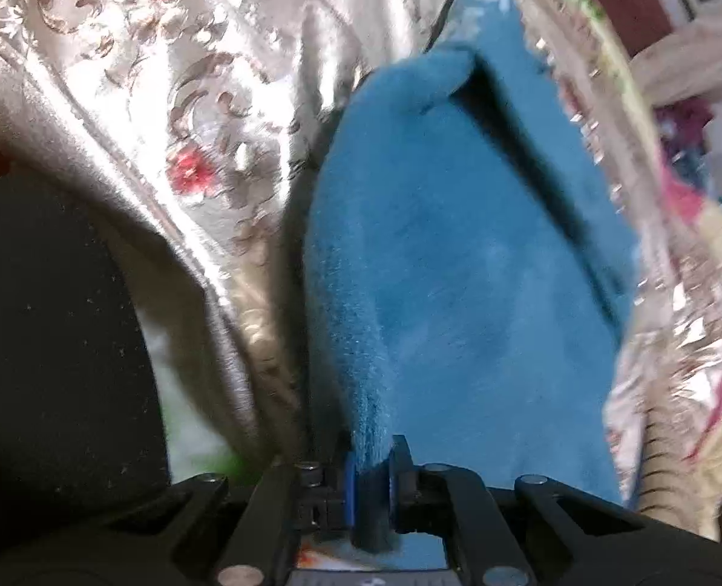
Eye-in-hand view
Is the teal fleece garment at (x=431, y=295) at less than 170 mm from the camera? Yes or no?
No.
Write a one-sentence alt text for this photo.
A black gripper pinches the edge of a soft blue cloth lying among shiny, patterned fabrics.
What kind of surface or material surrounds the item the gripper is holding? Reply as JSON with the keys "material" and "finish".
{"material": "fabric", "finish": "shiny"}
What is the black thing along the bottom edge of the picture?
A gripper
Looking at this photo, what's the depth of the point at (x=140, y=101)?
Depth: 167 mm.
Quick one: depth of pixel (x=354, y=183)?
Pixel (x=354, y=183) sits about 191 mm away.
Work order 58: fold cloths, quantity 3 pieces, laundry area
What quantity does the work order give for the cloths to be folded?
3 pieces
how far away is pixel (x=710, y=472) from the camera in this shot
713 mm or so.
